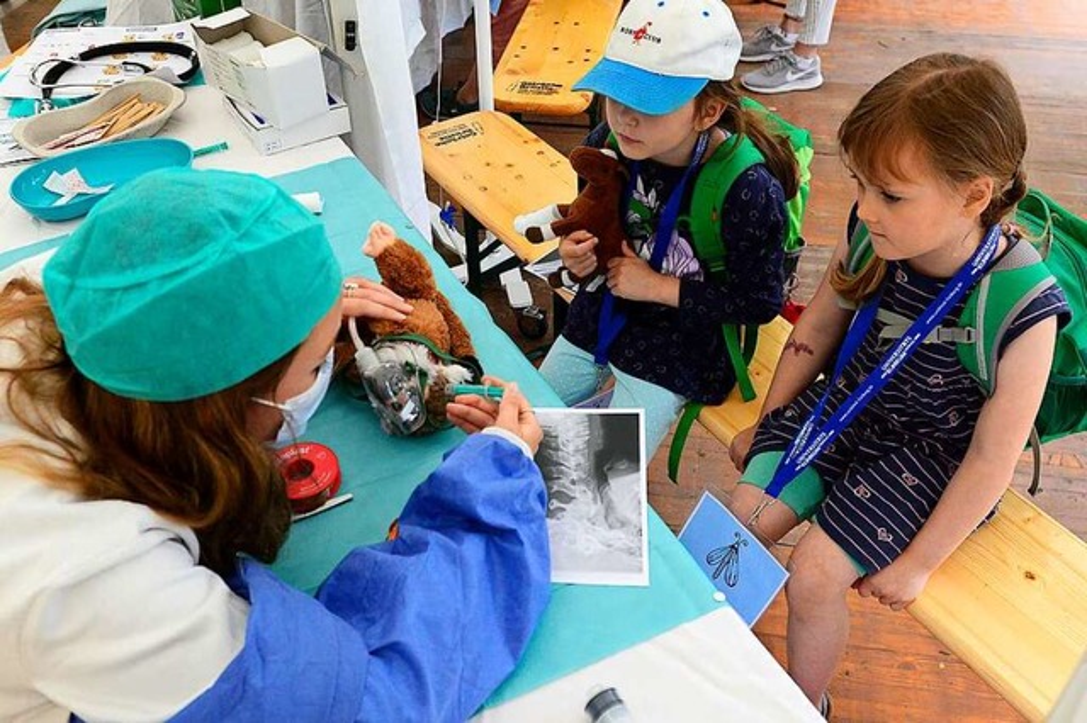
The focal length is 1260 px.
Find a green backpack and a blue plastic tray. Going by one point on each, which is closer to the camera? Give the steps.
Green backpack: at (715, 248), depth ≈ 151.9 cm
Blue plastic tray: at (95, 173), depth ≈ 167.5 cm
Comparison: 151.9 < 167.5
Answer: green backpack
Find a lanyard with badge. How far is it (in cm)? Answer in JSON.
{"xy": [880, 374], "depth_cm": 137.2}
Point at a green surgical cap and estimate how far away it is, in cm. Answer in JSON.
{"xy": [191, 282], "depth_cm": 94.0}
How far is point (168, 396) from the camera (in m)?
0.969
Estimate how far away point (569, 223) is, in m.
1.578
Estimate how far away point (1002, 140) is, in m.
1.253
